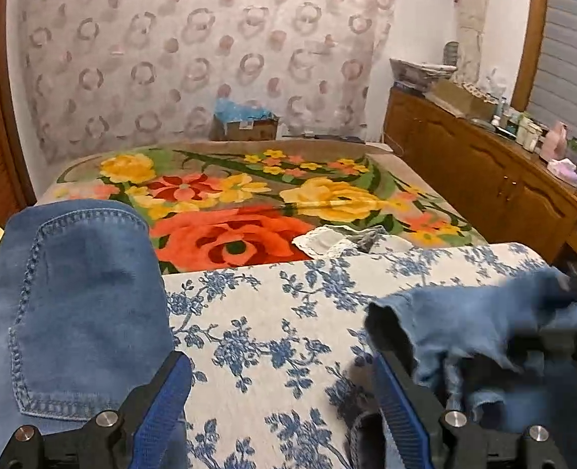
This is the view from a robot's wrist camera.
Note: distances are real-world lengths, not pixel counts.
### Between the spot at (229, 238) and the spot at (30, 252), what's the distance?
0.552 meters

### Between the spot at (71, 251) and the spot at (351, 92), what's the distance?
1.995 meters

### Between the spot at (172, 58) and the spot at (232, 286), what's the distance?
1.701 meters

### How far is the spot at (172, 58) from me, looking through this camera?
1.455 meters

### How far into the scene is the spot at (82, 94), counting from the camera?
1.394 meters

### Verify: the spot at (30, 252) has smaller depth from the camera than the spot at (232, 286). (Y/N)
Y

### Tell me the distance from the viewpoint to the spot at (71, 251).
0.171 meters

### Does the camera see the spot at (351, 92) from a shorter distance than the spot at (229, 238)? (Y/N)
N

